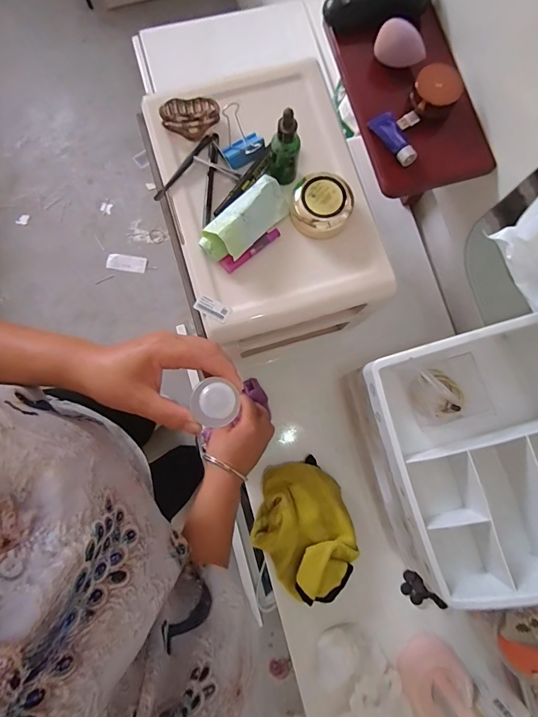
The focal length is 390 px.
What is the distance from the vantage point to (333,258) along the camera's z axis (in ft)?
1.509

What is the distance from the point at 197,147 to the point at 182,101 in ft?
0.174

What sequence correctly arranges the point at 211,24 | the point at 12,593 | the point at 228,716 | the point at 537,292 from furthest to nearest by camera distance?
the point at 211,24
the point at 537,292
the point at 228,716
the point at 12,593

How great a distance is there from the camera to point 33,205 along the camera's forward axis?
1454 millimetres

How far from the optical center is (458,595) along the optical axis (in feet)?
1.339

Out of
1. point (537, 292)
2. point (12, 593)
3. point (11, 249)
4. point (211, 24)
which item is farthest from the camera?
point (11, 249)

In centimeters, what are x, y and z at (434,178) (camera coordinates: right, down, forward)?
(18.8, -20.5, 44.3)

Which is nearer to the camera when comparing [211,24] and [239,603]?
[239,603]

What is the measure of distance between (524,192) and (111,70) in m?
1.814

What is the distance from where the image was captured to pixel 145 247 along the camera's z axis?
146.3 centimetres

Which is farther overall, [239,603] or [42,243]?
[42,243]

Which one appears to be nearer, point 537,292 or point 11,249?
point 537,292

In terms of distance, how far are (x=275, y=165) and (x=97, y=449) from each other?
35.9 centimetres

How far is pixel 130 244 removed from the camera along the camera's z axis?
1.462 m

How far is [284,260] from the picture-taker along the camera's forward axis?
0.462 metres

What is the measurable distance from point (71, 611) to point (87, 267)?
140.4 centimetres

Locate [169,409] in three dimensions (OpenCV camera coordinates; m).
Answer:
(-0.081, 0.042, 0.320)

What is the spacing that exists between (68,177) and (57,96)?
423 millimetres

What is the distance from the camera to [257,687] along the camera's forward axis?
1.199m

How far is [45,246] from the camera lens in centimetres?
145.9

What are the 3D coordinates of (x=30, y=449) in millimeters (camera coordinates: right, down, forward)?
(-167, 64, 273)

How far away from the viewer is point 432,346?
16.44 inches

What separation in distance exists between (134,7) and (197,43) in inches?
41.32
